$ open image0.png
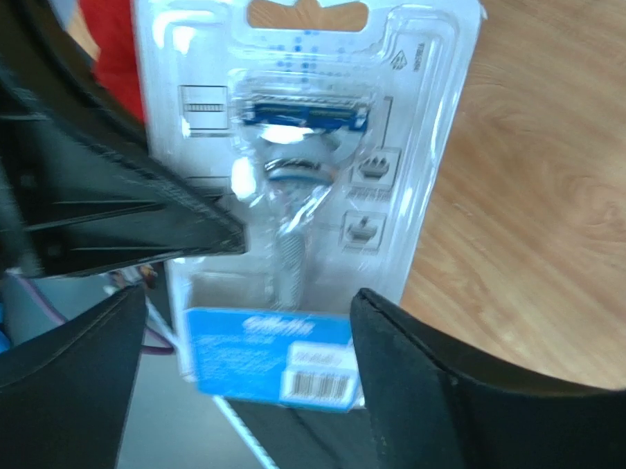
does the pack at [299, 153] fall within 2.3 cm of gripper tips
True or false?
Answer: false
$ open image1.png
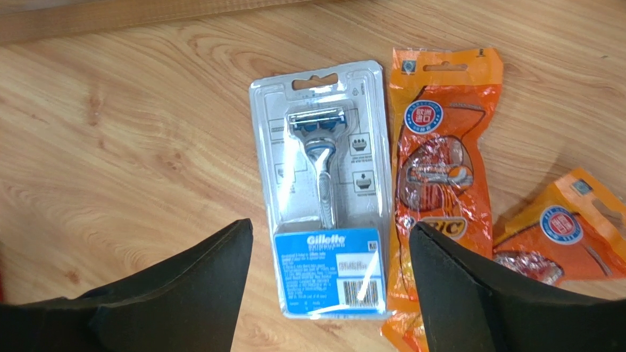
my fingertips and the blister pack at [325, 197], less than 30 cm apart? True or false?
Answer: true
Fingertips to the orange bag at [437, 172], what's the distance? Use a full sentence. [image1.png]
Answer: The orange bag at [437, 172] sits 11.1 cm from the gripper's fingertips.
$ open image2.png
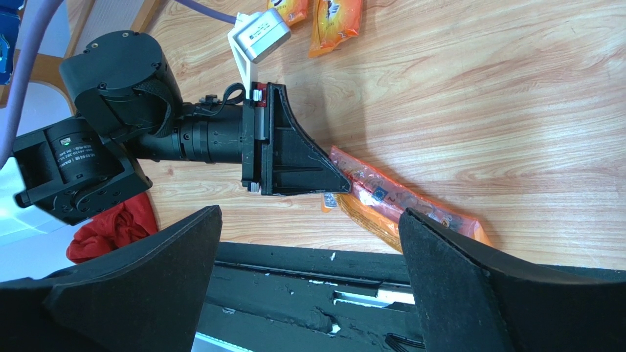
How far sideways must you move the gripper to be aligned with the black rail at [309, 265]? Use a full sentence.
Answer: For the fingers to line up with the black rail at [309, 265], the hand should shift 0.1 cm right.
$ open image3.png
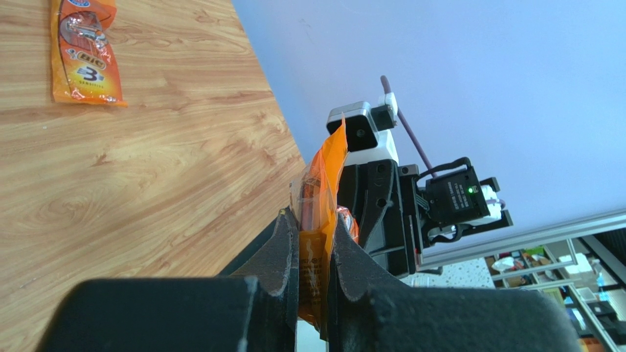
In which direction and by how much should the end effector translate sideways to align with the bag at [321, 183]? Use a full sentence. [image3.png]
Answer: The lateral offset of the bag at [321, 183] from the gripper fingertips is 0.2 cm right.
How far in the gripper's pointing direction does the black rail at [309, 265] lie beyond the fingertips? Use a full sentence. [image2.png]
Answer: The remaining forward travel before the fingers are even with the black rail at [309, 265] is 8.1 cm.
